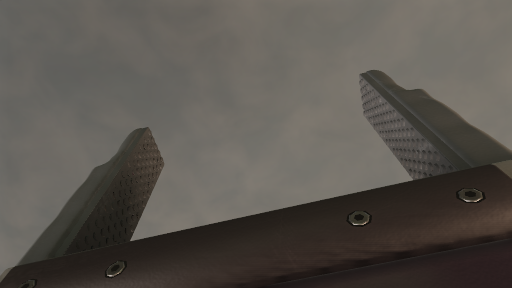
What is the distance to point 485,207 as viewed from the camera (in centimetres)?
6.2

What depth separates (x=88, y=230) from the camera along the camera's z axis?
0.12 metres

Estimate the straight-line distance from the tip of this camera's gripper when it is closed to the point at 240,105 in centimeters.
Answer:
9.1

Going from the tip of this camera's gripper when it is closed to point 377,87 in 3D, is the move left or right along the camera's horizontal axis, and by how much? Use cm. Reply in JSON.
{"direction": "right", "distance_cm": 5.3}

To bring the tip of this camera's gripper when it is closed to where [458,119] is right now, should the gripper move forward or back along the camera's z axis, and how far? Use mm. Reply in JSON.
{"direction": "back", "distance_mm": 74}

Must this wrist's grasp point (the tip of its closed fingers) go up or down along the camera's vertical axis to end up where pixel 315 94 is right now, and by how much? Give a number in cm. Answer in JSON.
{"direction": "up", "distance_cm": 2.6}

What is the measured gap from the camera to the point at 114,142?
28.7 centimetres

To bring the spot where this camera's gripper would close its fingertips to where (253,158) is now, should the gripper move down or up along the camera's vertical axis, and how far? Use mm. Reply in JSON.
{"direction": "down", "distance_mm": 24}

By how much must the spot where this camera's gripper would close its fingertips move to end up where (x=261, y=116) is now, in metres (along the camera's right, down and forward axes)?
(0.004, -0.010, 0.092)

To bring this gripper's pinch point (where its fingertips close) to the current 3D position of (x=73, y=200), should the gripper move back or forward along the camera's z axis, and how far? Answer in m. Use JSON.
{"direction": "back", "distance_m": 0.056}

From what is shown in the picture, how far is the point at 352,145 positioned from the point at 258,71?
0.10 meters

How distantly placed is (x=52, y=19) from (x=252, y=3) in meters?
0.14

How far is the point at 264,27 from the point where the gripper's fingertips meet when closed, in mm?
95

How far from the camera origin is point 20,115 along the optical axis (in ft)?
0.91

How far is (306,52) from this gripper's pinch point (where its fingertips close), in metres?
0.10

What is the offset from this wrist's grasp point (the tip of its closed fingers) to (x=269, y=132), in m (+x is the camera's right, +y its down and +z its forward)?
(0.011, 0.003, 0.099)

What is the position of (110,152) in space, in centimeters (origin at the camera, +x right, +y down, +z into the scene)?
(-12.1, 0.7, 29.1)

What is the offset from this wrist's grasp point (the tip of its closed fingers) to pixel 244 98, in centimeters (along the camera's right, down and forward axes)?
(-0.9, -2.3, 8.6)

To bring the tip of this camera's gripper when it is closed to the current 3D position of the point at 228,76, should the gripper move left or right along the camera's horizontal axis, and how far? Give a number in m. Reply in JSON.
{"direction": "left", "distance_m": 0.021}

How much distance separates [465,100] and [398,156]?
175 mm
